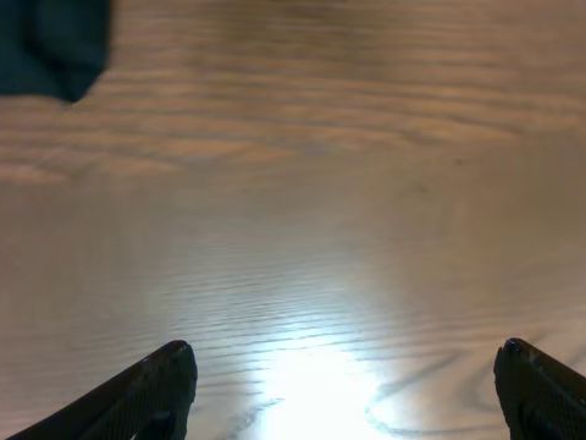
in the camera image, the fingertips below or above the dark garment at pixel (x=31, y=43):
Below.
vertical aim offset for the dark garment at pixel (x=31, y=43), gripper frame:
Up by 2.5 in.
